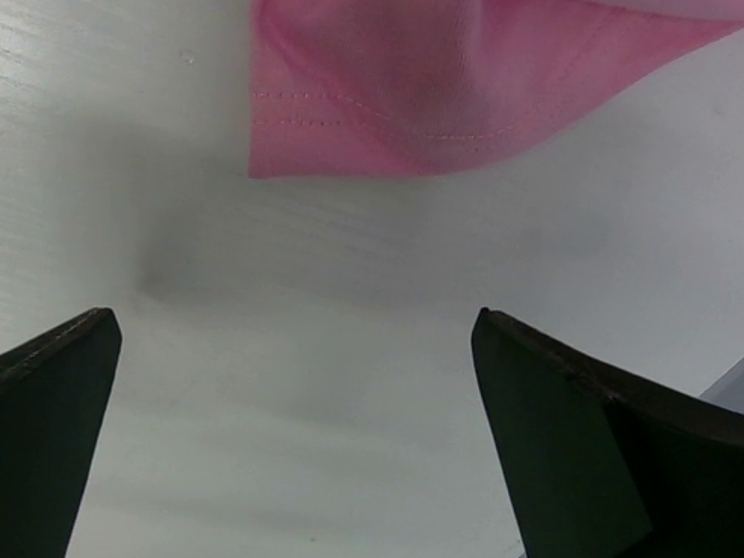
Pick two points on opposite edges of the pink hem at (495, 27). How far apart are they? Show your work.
Actual span: about 11.1 cm
Edge pixels: (254, 27), (741, 27)
Apparent span = 741 - 254 = 487 px
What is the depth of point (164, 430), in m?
0.197
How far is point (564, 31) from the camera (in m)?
0.122
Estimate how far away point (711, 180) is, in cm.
16.8
